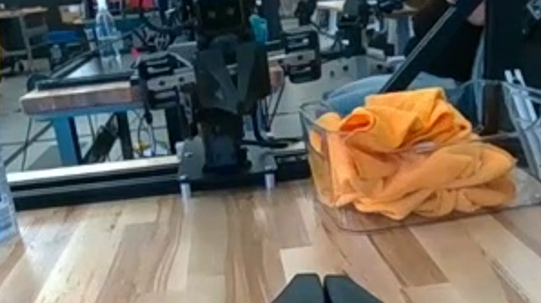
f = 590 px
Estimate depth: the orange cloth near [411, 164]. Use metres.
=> Around 0.59 metres.
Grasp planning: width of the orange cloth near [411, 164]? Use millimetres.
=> Approximately 172 millimetres.
